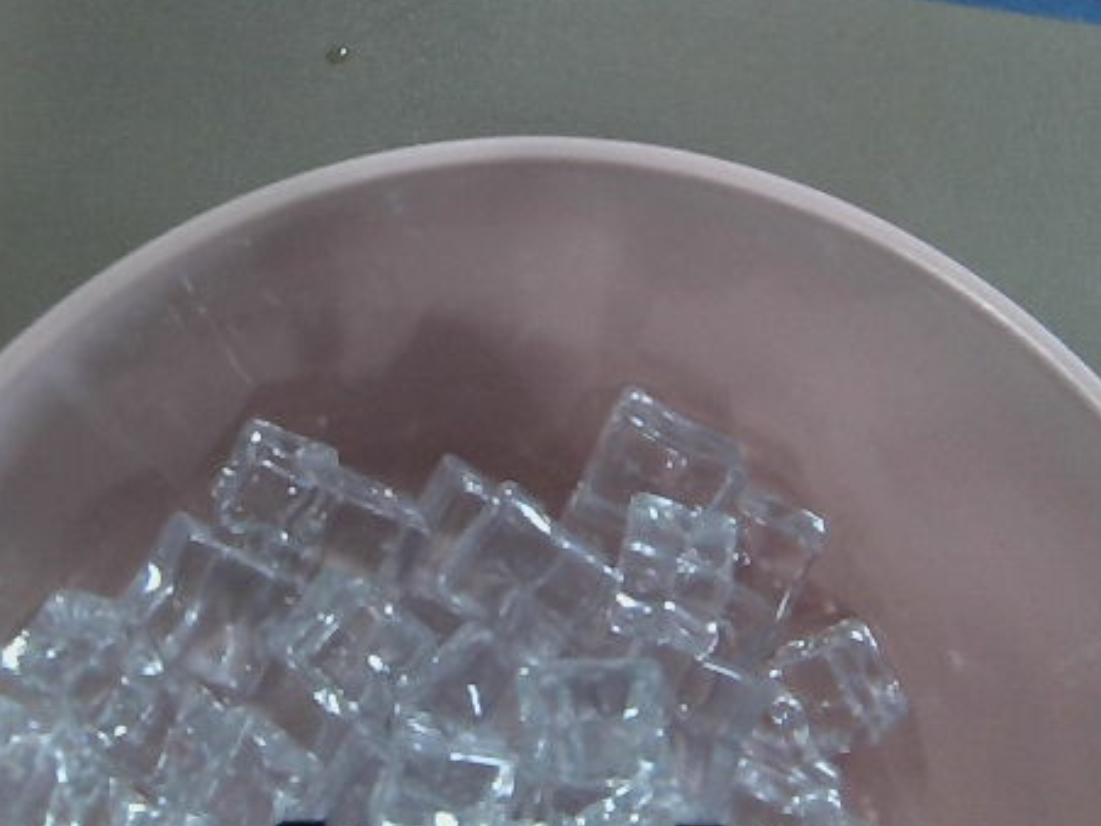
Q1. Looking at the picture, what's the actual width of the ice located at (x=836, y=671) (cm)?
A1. 1.7 centimeters

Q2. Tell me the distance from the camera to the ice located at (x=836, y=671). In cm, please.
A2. 21.1 centimeters

